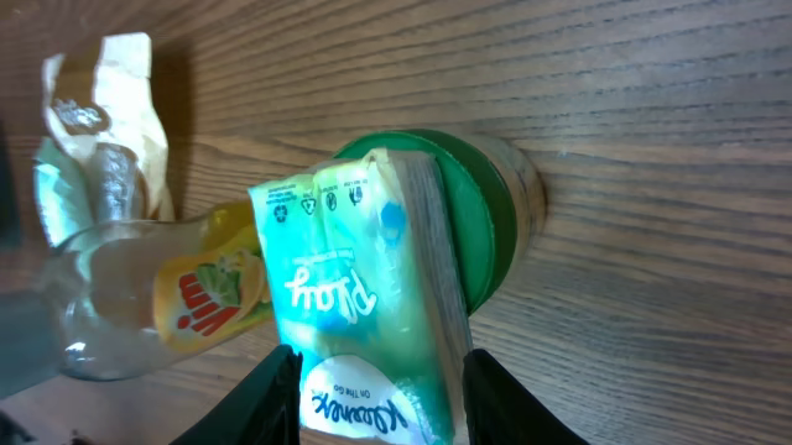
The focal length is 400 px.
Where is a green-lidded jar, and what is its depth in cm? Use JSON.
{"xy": [490, 178], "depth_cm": 11.6}
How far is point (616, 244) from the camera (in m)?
0.17
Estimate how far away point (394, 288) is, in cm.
9.3
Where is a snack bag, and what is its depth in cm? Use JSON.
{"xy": [350, 218], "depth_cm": 9.6}
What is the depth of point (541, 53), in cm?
17.0
